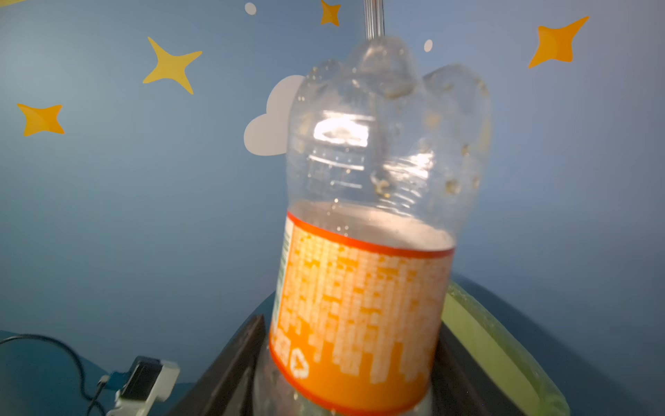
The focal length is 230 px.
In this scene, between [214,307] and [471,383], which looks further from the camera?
[214,307]

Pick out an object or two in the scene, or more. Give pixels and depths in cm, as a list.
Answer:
- orange label [363, 299]: 5.8 cm

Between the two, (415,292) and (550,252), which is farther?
(550,252)

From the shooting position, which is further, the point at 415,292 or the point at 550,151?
the point at 550,151

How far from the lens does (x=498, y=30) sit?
34.3 cm

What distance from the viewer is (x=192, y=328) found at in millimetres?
529

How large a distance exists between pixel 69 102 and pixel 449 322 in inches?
28.20

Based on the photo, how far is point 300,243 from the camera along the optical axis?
0.220ft

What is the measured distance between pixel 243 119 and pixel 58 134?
0.954 ft

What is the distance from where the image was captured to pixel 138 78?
1.351ft

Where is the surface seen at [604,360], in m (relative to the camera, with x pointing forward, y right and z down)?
(0.326, 0.377, 0.223)

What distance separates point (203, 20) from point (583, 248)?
0.702 meters

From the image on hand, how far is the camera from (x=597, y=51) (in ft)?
0.861

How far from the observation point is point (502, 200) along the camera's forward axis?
400 mm

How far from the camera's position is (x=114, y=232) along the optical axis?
438 millimetres

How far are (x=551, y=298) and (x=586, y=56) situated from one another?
32.4cm

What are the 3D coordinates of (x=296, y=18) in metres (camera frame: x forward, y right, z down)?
(0.498, -0.080, -0.342)

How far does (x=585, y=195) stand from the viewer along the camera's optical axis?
0.302 metres
